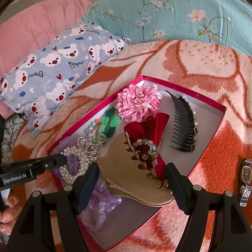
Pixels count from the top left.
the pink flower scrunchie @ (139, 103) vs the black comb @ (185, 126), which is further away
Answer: The pink flower scrunchie
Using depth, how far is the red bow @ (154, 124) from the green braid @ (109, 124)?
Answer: 8.7 cm
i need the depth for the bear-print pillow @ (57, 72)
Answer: 31.4 cm
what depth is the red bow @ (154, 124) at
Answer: 17.3 cm
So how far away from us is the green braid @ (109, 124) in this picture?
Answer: 22.2 cm
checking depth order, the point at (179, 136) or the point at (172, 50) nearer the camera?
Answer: The point at (179, 136)
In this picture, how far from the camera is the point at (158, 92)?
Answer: 20.4 cm
